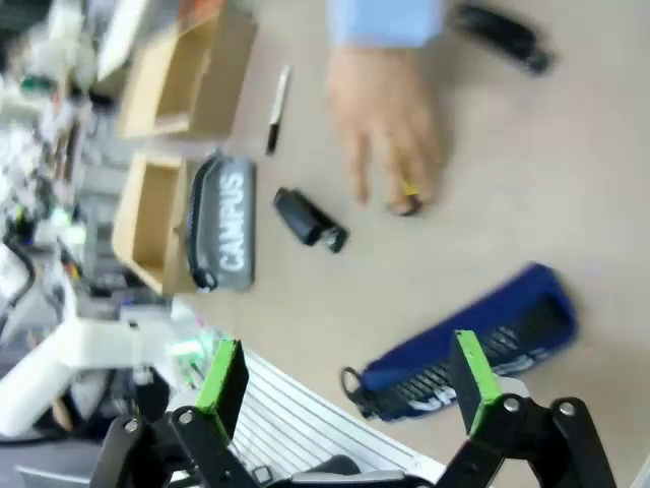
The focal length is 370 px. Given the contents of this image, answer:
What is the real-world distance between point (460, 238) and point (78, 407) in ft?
9.67

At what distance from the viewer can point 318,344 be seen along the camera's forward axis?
485 mm

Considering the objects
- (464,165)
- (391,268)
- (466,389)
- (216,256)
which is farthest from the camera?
(216,256)

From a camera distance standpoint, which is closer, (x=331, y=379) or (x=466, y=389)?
(x=466, y=389)

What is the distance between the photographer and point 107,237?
2.23 meters

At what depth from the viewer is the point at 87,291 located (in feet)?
6.92

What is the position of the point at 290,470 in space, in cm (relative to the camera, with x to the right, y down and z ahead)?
(-7.2, 47.1, 70.8)

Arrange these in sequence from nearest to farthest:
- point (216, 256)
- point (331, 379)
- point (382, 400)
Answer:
point (382, 400) → point (331, 379) → point (216, 256)

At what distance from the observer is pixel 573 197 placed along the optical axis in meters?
0.28

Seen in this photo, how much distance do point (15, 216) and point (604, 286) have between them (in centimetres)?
115.0

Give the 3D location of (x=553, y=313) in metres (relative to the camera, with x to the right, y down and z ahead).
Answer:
(0.167, 0.044, 0.232)

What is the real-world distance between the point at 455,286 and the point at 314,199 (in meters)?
0.23

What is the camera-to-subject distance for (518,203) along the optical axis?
1.052ft

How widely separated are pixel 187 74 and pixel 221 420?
0.81m

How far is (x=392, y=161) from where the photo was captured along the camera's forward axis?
35.2cm

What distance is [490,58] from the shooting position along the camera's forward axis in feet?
1.10

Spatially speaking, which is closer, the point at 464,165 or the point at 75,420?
the point at 464,165

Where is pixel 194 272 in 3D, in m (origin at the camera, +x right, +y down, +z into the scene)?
(-0.196, 0.030, 0.536)

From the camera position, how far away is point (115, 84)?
1.62 metres

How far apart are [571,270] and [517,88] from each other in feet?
0.62

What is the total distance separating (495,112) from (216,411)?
1.201 ft

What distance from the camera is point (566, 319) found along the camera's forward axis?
0.766ft

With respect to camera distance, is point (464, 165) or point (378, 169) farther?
point (378, 169)
